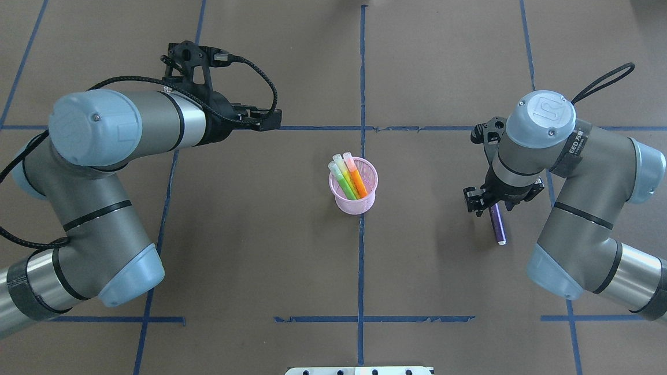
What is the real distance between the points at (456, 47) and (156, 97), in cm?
72.1
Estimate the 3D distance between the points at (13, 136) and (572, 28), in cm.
131.3
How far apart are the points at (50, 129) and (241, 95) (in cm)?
54.3
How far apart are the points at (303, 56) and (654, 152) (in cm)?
74.2
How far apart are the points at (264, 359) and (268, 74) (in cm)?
61.4
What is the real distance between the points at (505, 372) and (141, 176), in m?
0.818
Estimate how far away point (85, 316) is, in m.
0.750
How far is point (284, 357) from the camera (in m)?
0.733
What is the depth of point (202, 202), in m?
0.832
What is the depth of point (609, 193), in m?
0.502
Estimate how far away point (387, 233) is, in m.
0.818
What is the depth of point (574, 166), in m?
0.519
